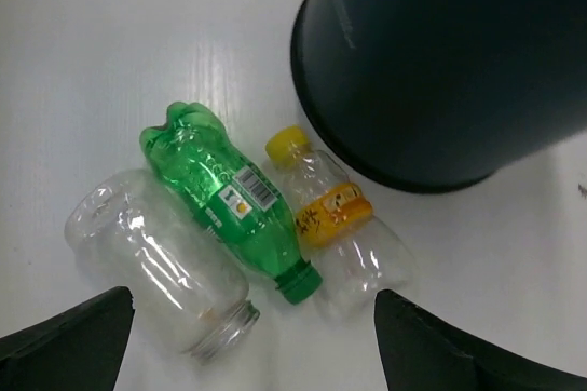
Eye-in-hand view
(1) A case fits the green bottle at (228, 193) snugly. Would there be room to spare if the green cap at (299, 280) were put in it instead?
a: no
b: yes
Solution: b
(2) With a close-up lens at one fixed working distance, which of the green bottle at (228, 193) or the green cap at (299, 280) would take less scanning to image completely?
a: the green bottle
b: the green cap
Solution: b
